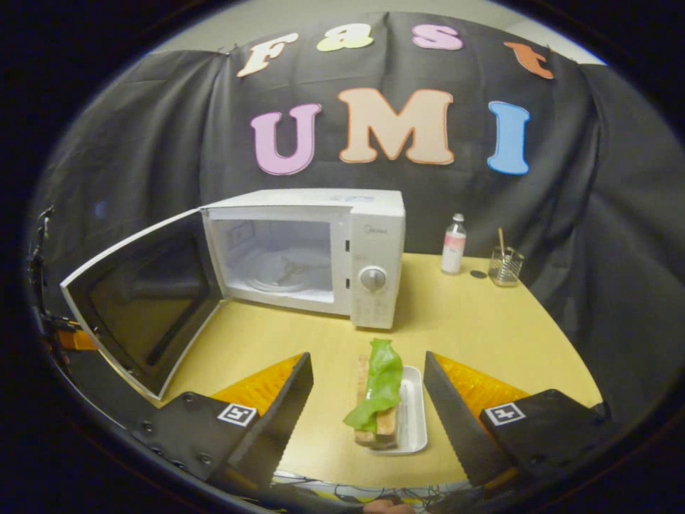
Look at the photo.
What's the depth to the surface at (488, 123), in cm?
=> 47.5
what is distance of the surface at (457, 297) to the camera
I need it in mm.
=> 511
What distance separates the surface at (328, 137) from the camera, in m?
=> 0.643
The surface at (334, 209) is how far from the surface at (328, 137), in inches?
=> 17.8
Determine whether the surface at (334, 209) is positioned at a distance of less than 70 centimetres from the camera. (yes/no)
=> Yes
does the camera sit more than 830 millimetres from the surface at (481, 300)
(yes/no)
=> No
